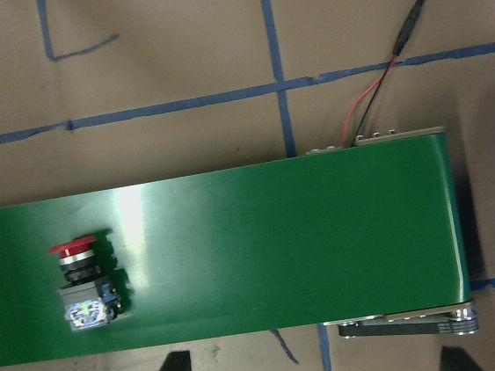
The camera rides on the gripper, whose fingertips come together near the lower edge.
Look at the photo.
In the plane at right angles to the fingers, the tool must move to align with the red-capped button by 195mm to the left and 4mm up.
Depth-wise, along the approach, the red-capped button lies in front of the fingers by 203mm.
